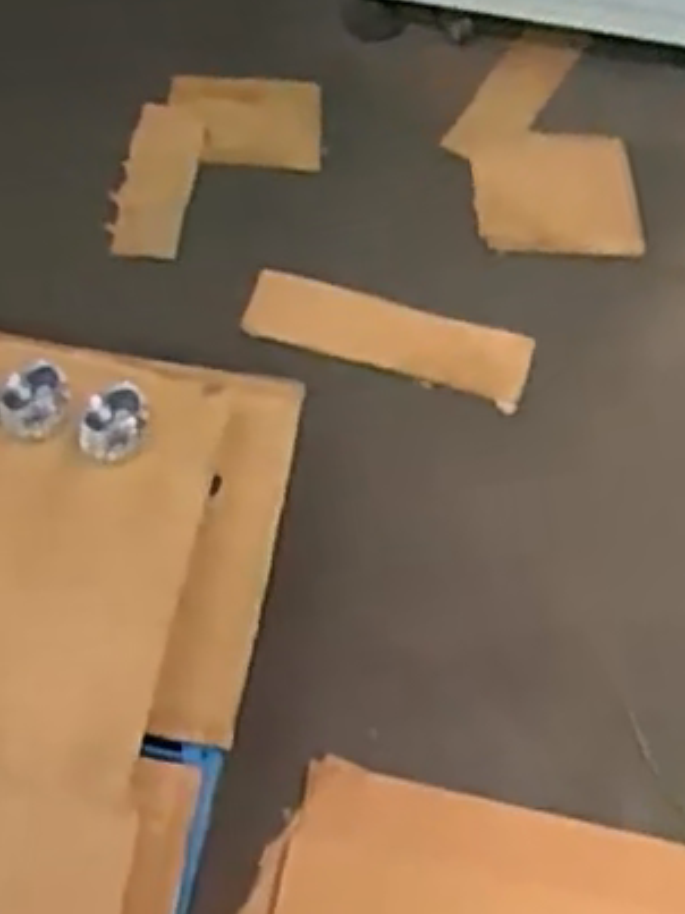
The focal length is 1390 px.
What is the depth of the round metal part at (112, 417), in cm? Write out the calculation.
Opposite edges: (113, 384), (113, 462)
Real span ~ 8.2 cm
Apparent span = 462 - 384 = 78 px
Distance from the camera = focal length * real span / apparent span = 1390 * 8.2 / 78 = 146.1 cm
